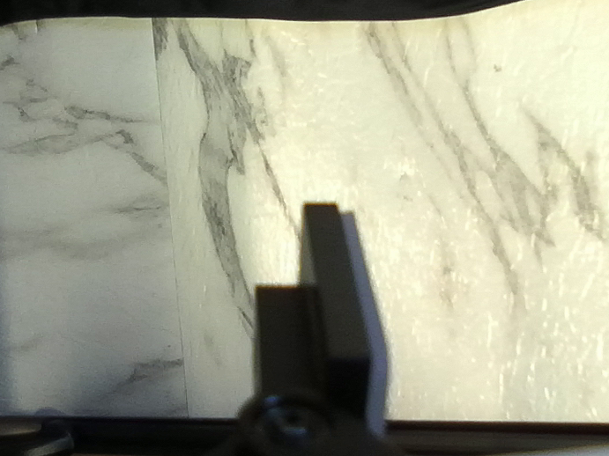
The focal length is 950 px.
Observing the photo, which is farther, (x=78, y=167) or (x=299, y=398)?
(x=78, y=167)

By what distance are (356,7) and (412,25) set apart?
3.3cm

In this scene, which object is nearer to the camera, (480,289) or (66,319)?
(480,289)

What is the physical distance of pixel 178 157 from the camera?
0.577 meters

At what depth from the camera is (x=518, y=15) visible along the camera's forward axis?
535 millimetres

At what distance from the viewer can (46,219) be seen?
0.597m

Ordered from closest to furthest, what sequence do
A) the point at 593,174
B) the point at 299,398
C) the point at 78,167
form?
the point at 299,398
the point at 593,174
the point at 78,167

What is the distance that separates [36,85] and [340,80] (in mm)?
188

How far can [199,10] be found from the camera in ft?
1.823

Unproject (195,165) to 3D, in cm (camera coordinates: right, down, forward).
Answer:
(-6.7, -3.8, 57.6)

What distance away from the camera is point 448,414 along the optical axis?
0.584 meters

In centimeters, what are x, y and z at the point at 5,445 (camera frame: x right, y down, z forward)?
(-19.3, 14.1, 59.9)

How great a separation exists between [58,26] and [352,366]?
1.671 ft

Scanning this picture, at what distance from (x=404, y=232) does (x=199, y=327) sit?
5.57 inches

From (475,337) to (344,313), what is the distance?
1.546ft

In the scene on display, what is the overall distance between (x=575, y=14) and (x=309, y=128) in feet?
0.513

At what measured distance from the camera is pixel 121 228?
0.591m

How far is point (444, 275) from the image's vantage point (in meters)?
0.568

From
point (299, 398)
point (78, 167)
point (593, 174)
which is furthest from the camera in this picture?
point (78, 167)

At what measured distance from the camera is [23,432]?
2.056ft

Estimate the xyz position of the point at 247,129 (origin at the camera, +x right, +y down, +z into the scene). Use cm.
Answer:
(-3.5, -5.9, 56.8)

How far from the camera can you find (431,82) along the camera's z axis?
548mm

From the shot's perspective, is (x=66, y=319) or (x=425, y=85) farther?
(x=66, y=319)
